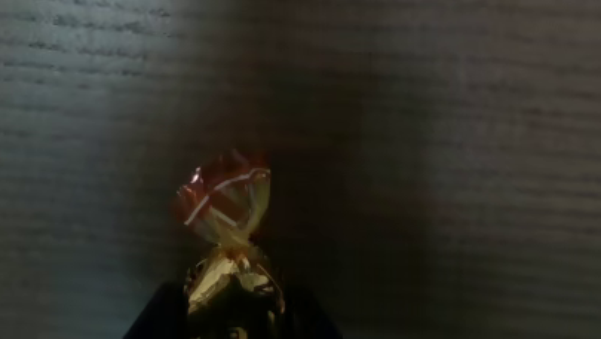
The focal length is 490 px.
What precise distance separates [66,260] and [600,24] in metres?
0.114

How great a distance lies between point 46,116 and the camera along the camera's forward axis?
0.089 meters

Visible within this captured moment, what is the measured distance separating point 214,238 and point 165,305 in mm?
14

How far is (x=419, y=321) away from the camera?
10.9cm

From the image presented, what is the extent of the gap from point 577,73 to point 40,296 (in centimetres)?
11.6

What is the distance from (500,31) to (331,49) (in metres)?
0.031

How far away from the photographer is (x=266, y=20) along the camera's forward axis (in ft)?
0.288

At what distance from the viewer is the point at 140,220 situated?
0.097 m

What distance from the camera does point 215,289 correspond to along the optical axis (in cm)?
8.6

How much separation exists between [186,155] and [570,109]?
7.4 centimetres

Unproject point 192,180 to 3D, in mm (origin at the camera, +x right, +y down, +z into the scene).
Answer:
(-20, 2, 86)

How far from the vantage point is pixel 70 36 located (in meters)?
0.086

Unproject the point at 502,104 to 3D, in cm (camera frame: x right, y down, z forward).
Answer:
(3.8, -1.3, 9.7)

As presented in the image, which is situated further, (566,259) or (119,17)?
(566,259)

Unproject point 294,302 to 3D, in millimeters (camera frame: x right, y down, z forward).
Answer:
(-1, 24, 90)

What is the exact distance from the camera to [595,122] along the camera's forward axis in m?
0.099

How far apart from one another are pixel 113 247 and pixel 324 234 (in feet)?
0.142

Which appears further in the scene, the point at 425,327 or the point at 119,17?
the point at 425,327

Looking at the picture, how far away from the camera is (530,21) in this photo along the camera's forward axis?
0.093 metres

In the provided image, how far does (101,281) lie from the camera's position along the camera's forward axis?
0.100 metres
